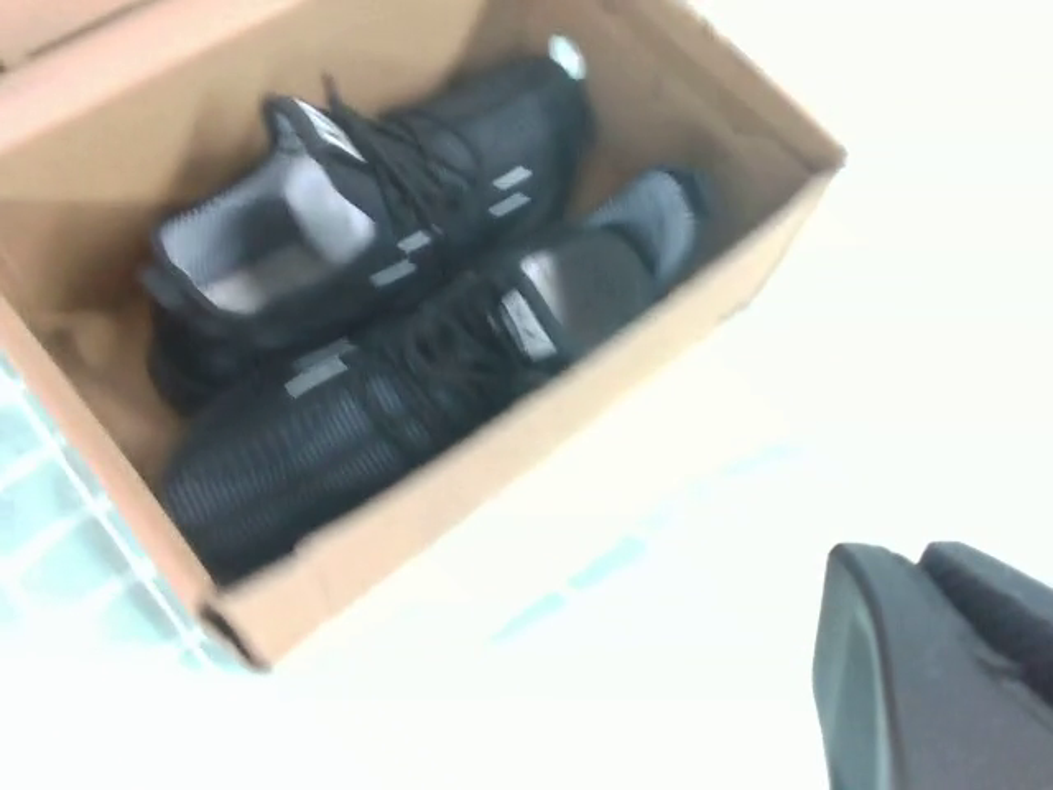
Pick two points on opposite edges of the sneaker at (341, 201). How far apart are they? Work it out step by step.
Real span ~ 23.5 cm
Edge pixels: (150, 292), (582, 87)
Apparent span = sqrt((582 - 150)**2 + (292 - 87)**2) = 478 px
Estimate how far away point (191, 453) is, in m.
0.40
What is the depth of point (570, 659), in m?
0.42
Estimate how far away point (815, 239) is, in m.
0.52
